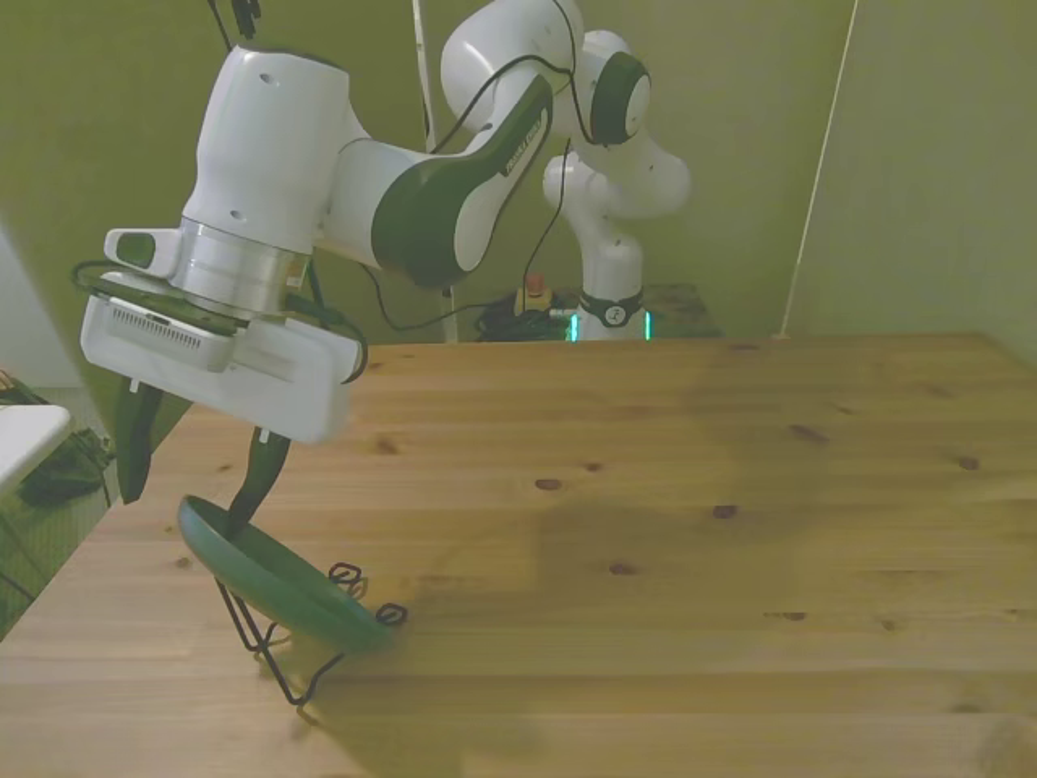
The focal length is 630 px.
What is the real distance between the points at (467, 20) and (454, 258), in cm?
28.8
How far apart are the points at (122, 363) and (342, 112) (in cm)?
23.8
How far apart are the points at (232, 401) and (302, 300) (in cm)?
8.6
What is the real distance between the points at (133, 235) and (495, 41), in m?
0.353
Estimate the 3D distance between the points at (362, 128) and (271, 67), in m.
0.103
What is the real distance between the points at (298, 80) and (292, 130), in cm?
3.1
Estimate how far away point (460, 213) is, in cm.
44.6
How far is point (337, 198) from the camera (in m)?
0.464
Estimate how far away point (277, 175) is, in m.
0.403
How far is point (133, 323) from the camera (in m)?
0.448
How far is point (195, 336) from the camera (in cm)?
44.3
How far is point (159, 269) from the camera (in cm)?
41.8
